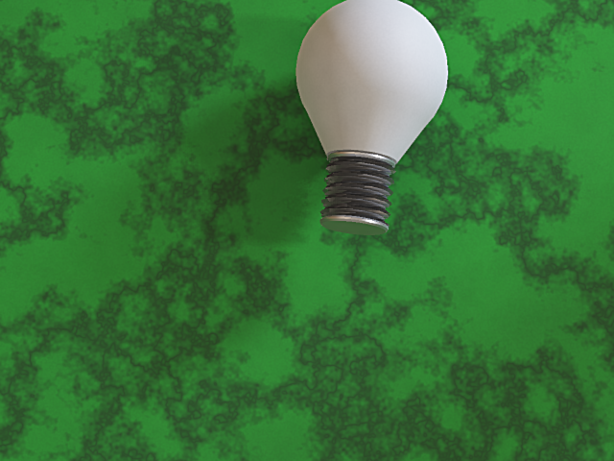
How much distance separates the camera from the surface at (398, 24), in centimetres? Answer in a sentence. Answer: Along the camera's viewing axis, the surface at (398, 24) is 62.5 centimetres out.
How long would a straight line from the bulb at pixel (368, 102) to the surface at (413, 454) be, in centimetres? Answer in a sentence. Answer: Between the bulb at pixel (368, 102) and the surface at (413, 454), the distance is 13.2 centimetres.
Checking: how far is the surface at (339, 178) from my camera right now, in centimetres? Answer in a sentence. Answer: In this image, the depth of the surface at (339, 178) is roughly 63.3 centimetres.
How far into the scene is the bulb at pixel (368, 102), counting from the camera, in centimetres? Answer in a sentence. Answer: The distance from the camera to the bulb at pixel (368, 102) is 62.2 centimetres.
